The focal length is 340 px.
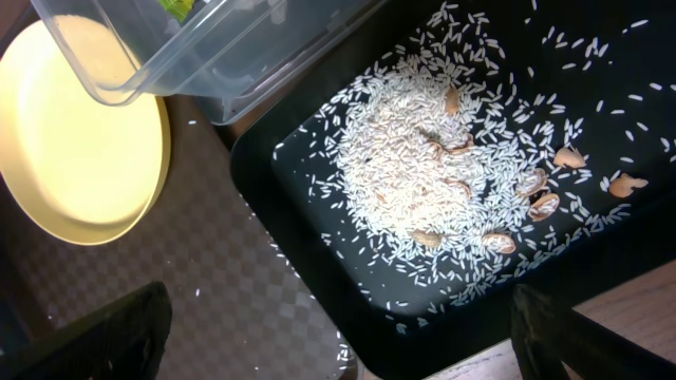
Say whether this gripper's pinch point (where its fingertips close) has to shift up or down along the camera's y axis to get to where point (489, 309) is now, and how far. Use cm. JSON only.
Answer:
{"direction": "down", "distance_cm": 4.2}

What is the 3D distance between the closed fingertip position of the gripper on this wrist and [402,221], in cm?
14.5

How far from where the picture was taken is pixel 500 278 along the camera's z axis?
8.64 inches

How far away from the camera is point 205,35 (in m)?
0.15

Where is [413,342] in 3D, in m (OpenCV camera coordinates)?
(0.054, 0.106, 0.235)

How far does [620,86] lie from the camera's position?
187 millimetres

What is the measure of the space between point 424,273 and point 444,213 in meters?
0.04

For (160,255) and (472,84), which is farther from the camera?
(160,255)

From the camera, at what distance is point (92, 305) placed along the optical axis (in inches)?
12.80

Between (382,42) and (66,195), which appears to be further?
(66,195)

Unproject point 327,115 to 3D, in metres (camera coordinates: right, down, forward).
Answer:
(-0.005, -0.050, 0.236)

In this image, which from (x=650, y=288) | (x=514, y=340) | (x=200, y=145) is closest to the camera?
(x=514, y=340)

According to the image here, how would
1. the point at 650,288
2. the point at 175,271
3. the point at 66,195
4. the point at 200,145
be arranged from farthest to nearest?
the point at 66,195 > the point at 175,271 > the point at 200,145 > the point at 650,288

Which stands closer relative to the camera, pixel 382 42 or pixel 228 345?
pixel 382 42

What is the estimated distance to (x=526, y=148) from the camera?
204 mm

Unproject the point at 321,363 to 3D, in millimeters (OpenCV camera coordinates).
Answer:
(-10, 136, 265)

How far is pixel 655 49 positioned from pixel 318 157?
0.20 meters

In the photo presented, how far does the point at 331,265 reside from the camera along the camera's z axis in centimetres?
24.7

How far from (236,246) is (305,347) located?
3.79 inches

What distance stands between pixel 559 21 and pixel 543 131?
0.201 ft

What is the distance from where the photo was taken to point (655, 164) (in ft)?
0.61

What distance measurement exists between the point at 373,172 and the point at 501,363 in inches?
6.17

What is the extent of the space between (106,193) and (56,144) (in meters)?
0.07

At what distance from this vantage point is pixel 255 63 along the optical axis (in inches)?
9.04

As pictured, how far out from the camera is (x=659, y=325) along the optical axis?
0.20m

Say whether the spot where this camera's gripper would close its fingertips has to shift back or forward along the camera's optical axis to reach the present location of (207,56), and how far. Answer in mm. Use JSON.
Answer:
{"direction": "forward", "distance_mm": 75}

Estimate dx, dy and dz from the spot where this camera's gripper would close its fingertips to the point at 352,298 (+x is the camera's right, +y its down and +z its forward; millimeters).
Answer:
(13, 43, 150)
